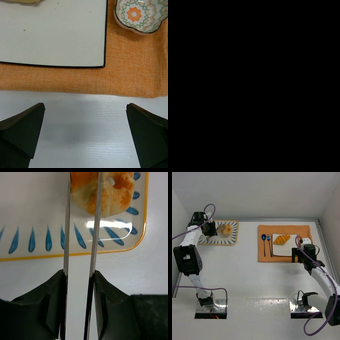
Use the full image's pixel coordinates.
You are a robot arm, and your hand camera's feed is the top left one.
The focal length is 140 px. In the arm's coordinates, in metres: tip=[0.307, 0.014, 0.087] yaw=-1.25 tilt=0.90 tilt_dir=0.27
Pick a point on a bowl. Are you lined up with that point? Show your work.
Bowl: pixel (143, 14)
Going straight down, the gripper lands at: (82, 100)
Gap right in the picture ≈ 0.117 m
Gap up in the picture ≈ 0.160 m
Picture right, in the arm's axes = (cos(yaw), sin(yaw)) = (cos(-1.25), sin(-1.25)) = (0.315, -0.949)
Picture up, in the arm's axes = (-sin(yaw), cos(yaw)) = (0.949, 0.315)
Move = gap right * picture right + gap up * picture up = 0.117 * (0.315, -0.949) + 0.160 * (0.949, 0.315) = (0.189, -0.061) m
Goal = tip + move = (0.307, 0.014) + (0.189, -0.061) = (0.496, -0.047) m
Length of the move = sqrt(0.189^2 + (-0.061)^2) = 0.199 m
Lined up (within 0.02 m)? 0.199 >= 0.02, so no
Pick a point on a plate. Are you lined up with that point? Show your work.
Plate: pixel (42, 35)
Going straight down, the gripper lands at: (82, 100)
Gap right in the picture ≈ -0.068 m
Gap up in the picture ≈ 0.114 m
Picture right, in the arm's axes = (cos(yaw), sin(yaw)) = (cos(-1.25), sin(-1.25)) = (0.315, -0.949)
Picture up, in the arm's axes = (-sin(yaw), cos(yaw)) = (0.949, 0.315)
Move = gap right * picture right + gap up * picture up = -0.068 * (0.315, -0.949) + 0.114 * (0.949, 0.315) = (0.087, 0.100) m
Goal = tip + move = (0.307, 0.014) + (0.087, 0.100) = (0.394, 0.114) m
Length of the move = sqrt(0.087^2 + 0.100^2) = 0.133 m
Lined up (within 0.02 m)? 0.133 >= 0.02, so no
